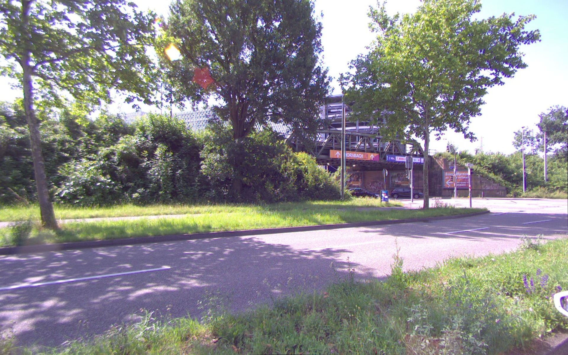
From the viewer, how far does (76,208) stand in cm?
1428

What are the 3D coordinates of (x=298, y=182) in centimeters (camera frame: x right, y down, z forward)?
(115, 29, 2618)

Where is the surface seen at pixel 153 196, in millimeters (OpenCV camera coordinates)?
(-8971, 1117, 19665)

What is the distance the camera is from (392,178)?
5055cm

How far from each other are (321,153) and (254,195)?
675 inches

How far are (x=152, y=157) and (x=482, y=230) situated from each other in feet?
65.1

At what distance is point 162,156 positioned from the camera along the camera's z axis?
2311 centimetres

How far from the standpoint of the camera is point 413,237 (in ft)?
28.5

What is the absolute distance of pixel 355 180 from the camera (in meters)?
53.3

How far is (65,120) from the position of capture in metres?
22.3

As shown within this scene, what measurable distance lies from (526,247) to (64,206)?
794 inches

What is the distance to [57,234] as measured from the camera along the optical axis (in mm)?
7498

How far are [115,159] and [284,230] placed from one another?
633 inches

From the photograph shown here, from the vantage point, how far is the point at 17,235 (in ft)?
22.9

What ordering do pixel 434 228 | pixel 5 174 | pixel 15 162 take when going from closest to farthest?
pixel 434 228
pixel 5 174
pixel 15 162

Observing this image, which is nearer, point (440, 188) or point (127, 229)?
point (127, 229)

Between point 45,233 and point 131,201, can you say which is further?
point 131,201

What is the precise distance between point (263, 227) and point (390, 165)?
4674 centimetres

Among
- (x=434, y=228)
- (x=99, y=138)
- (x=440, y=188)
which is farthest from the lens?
(x=440, y=188)

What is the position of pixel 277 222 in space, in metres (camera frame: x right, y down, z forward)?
(-0.32, 1.51, 10.54)

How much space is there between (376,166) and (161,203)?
4255cm

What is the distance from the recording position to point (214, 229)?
9.26 m

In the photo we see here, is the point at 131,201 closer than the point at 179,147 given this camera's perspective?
Yes
